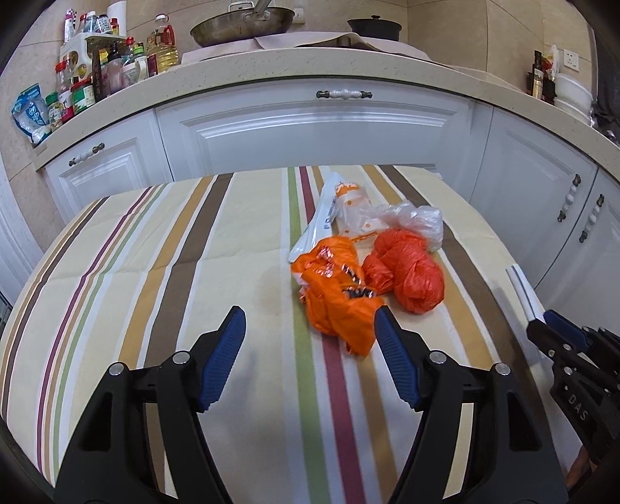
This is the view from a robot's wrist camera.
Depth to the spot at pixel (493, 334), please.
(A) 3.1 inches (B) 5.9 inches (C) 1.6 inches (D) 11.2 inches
(B) 5.9 inches
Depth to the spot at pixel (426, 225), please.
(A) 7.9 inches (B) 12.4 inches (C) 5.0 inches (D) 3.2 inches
(A) 7.9 inches
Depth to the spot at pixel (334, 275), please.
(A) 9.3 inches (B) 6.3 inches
(B) 6.3 inches
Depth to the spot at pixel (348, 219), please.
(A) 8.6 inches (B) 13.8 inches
(A) 8.6 inches
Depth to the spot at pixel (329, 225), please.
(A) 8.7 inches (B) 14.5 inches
(A) 8.7 inches
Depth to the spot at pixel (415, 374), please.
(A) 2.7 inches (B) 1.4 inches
(A) 2.7 inches
